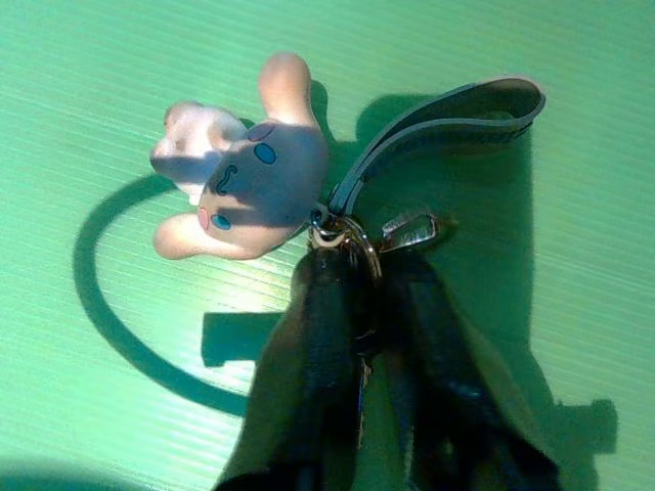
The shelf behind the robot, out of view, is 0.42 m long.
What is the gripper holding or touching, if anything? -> The gripper's tips are at the metal ring of the keychain and seem to be gripping it.
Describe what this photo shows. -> A dark two-fingered gripper reaches over a green surface toward a keychain. The keychain has a pale, long-eared character figure, a strap loop and metal rings. Sunlight casts strong shadows across the surface.
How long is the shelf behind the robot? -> 0.42 m
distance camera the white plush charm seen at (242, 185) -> 0.095 m.
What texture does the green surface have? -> It has fine parallel lines or ridges running across it.
